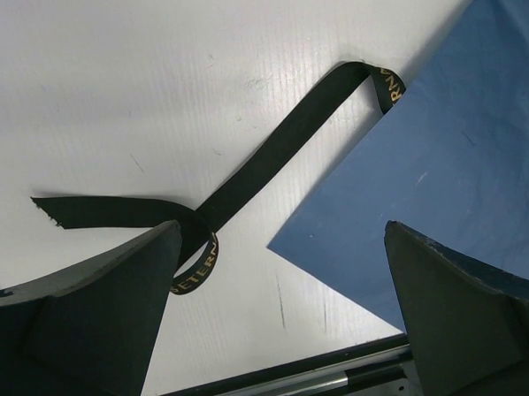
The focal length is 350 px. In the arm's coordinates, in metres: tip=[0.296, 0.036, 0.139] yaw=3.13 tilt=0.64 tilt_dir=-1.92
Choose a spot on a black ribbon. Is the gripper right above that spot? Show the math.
Black ribbon: at (85, 210)
Where the gripper would land: (246, 168)
Error right in the image ≈ -0.117 m
Error up in the image ≈ -0.024 m
Image right, in the arm's axes = (cos(yaw), sin(yaw)) = (cos(3.13), sin(3.13)) = (-1.000, 0.012)
Image up, in the arm's axes = (-sin(yaw), cos(yaw)) = (-0.012, -1.000)
Move = error right · image right + error up · image up = -0.117 · (-1.000, 0.012) + (-0.024) · (-0.012, -1.000) = (0.117, 0.023) m
Goal = tip + move = (0.296, 0.036) + (0.117, 0.023) = (0.413, 0.059) m
Length of the move = √(0.117² + 0.023²) = 0.119 m
Lined up (within 0.02 m)? 0.119 ≥ 0.02, so no
